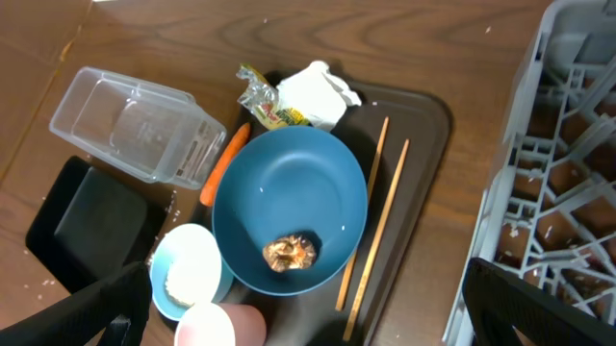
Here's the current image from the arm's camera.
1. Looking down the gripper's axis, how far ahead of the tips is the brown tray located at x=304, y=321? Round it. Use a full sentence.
In the gripper's forward direction, the gap from the tips to the brown tray located at x=304, y=321 measures 19 cm.
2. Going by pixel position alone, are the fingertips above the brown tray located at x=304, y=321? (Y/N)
Y.
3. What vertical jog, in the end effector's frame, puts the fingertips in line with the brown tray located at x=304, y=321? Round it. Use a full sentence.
For the arm to point straight at the brown tray located at x=304, y=321, its up/down shift in gripper coordinates is 24 cm down.
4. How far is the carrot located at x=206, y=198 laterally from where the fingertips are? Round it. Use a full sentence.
Seen from the wrist camera, the carrot located at x=206, y=198 is offset from the fingertips by 14 cm left.
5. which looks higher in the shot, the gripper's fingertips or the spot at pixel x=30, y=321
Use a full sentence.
The gripper's fingertips are higher in the shot.
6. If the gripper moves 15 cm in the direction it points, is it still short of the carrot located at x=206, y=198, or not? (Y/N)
Y.
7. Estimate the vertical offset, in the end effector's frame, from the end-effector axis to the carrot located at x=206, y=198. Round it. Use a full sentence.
The up/down move of the end effector in its own frame that lines it up with the carrot located at x=206, y=198 is 15 cm down.
